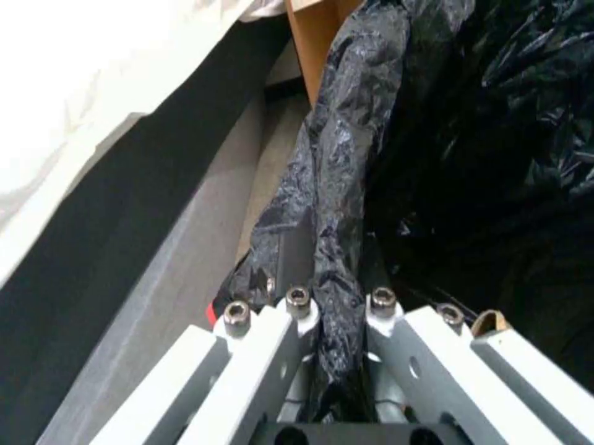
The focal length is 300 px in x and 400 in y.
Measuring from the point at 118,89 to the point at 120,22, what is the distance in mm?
54

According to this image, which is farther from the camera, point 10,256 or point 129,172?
point 129,172

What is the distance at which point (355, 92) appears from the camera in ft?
0.372

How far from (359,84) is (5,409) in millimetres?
356

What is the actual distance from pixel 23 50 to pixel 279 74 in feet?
2.902

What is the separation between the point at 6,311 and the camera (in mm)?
258

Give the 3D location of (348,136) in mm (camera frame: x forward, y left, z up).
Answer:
(113, -19, 25)

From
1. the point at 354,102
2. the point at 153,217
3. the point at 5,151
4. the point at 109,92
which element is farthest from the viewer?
the point at 153,217

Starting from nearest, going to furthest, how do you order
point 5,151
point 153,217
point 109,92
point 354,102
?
point 354,102 < point 5,151 < point 109,92 < point 153,217

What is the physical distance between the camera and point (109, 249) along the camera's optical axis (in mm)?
346

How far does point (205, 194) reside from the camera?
0.515 meters

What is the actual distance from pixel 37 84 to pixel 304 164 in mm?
276

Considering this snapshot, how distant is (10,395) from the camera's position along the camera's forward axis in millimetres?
264

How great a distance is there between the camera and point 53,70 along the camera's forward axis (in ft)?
0.887

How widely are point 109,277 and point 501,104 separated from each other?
1.295 feet

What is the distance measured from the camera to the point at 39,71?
0.262 m

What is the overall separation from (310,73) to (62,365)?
604 millimetres

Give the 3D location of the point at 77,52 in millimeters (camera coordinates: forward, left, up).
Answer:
(283, 211, 124)

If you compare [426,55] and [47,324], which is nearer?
[426,55]

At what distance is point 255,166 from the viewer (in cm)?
83.7

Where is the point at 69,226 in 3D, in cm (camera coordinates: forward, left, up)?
(30.1, 23.2, -0.1)

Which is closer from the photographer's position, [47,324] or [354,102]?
[354,102]

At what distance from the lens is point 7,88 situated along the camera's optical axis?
0.799 feet
